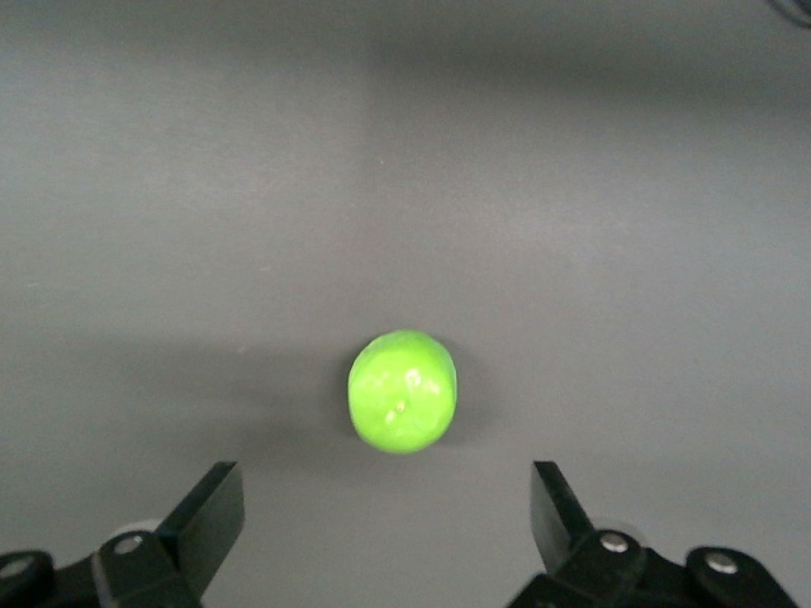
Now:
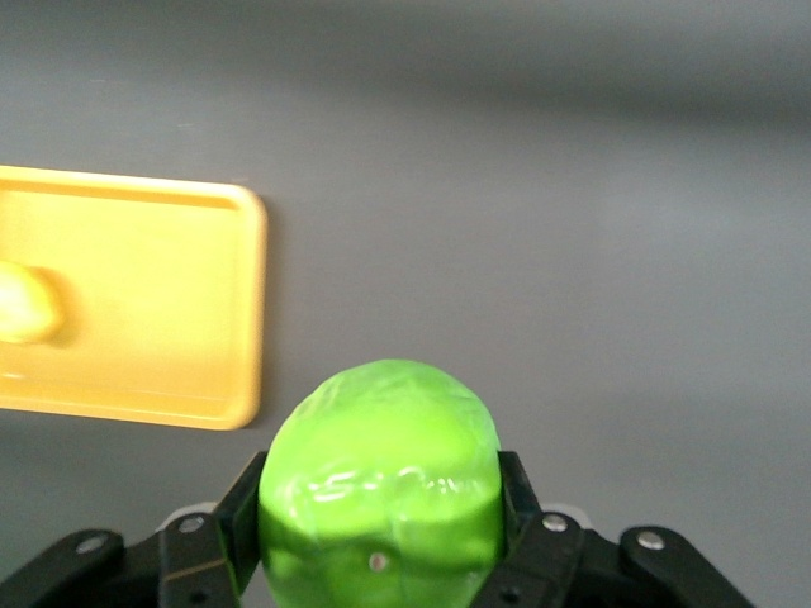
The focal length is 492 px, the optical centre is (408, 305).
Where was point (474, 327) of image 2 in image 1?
[169, 379]
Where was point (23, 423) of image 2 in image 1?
out of view
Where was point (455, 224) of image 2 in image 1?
[135, 230]
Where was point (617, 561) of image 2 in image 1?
on the gripper
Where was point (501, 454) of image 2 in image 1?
on the gripper
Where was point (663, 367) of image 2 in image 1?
[445, 442]
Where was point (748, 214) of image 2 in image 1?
[559, 221]
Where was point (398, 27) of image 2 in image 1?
out of view
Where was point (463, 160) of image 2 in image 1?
[142, 136]
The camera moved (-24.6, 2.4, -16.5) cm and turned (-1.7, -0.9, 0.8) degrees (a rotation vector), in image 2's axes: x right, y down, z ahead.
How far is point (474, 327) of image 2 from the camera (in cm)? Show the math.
In image 1: (169, 379)
Lens distortion: small
With the camera's turn undone = (169, 379) rotated by (1.7, 0.9, -0.8) degrees = (180, 367)
Shift in x = 180 − 474 = -294 px
Pixels from centre = 180 − 408 = -228 px
Depth = (focal length × move right − pixels from centre × move ahead) ÷ shift = (492 × (-24.6) − (-228) × (-16.5)) ÷ (-294) = (-12103.2 − 3762) ÷ (-294) = -15865.2 ÷ (-294) = 54.0 cm
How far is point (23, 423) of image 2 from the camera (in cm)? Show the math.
In image 1: out of view, so can't triangulate
Estimated depth ≈ 56.9 cm
